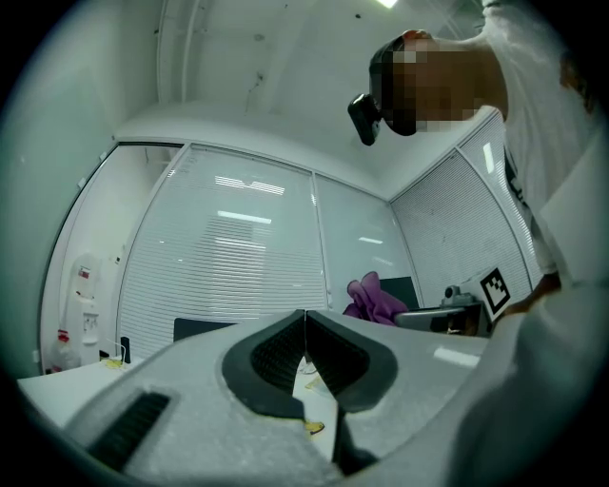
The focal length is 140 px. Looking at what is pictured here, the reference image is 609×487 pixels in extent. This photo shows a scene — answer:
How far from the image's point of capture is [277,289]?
80.8 cm

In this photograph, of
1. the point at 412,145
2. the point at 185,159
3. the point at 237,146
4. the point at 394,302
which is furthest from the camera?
the point at 412,145

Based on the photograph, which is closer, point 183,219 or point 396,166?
point 183,219

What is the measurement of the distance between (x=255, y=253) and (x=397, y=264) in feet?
4.721

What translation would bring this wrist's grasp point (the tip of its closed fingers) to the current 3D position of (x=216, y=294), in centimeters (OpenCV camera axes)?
(-47.2, 22.4, 54.9)

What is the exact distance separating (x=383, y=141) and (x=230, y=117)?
8.044 feet

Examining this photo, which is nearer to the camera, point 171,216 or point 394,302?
point 394,302

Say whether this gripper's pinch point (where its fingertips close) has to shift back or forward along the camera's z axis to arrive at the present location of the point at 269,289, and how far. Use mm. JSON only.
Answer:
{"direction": "forward", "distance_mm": 679}

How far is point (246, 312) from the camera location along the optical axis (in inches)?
26.94

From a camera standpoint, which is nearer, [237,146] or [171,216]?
[171,216]

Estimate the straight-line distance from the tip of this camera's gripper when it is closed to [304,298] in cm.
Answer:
79.9

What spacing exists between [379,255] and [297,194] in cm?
98.2

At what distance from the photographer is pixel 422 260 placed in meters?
1.440

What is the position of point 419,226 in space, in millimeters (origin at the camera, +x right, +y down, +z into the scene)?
(1443, -188, 1528)

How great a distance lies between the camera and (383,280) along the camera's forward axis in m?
0.996

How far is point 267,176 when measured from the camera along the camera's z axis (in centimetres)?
118.8

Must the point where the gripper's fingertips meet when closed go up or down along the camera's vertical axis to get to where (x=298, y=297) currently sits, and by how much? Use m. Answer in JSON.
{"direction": "down", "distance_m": 0.285}

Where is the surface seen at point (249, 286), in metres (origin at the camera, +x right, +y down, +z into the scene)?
(-0.307, 0.252, 0.751)

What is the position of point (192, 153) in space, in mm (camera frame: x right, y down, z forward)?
(-1004, -791, 968)

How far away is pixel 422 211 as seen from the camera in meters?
1.497

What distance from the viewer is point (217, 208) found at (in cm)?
86.7

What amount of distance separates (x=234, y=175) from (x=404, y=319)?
1.309 metres

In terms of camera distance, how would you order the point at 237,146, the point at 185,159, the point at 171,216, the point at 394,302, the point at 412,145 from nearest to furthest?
the point at 394,302
the point at 171,216
the point at 185,159
the point at 237,146
the point at 412,145

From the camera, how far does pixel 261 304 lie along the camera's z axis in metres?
0.733

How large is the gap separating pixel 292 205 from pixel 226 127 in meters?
1.263

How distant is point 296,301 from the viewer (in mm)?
819

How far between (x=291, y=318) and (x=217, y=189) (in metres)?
1.134
